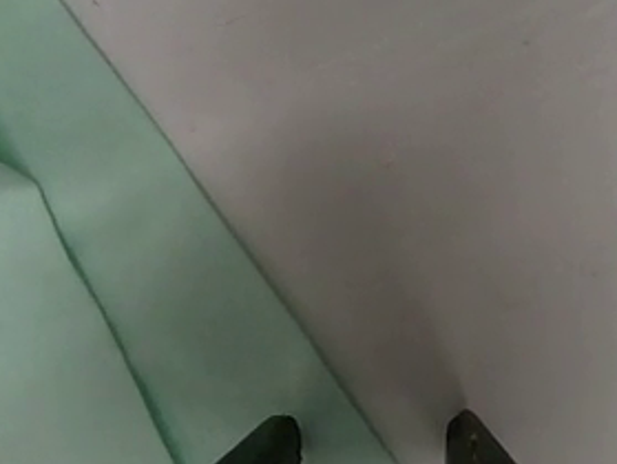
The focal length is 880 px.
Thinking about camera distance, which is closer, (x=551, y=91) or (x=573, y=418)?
(x=551, y=91)

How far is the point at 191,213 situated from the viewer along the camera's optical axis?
0.140 meters

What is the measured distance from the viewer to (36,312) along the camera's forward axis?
0.154 metres

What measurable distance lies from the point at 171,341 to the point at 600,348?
7.1 cm

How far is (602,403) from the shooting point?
139mm

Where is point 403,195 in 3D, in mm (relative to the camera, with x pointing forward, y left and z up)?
(132, -14, 5)

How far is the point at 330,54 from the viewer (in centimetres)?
12.5

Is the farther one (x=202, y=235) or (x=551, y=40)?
(x=202, y=235)

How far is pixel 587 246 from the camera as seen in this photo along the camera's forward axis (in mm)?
129

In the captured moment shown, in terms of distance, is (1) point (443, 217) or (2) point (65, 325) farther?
(2) point (65, 325)

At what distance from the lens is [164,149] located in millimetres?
137

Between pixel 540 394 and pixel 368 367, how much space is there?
0.029 meters

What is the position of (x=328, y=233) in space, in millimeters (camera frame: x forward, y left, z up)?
(137, -3, 0)

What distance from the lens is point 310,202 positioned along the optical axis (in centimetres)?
13.5

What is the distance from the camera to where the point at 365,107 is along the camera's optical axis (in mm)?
127

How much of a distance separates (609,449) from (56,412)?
99 mm

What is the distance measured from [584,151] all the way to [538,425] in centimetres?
4.9

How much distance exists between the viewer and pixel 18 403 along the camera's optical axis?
163 millimetres

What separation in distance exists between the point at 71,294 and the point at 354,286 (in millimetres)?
48

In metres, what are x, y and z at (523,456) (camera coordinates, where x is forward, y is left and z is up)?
(0.146, -0.037, -0.039)

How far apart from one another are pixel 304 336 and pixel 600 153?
0.056m
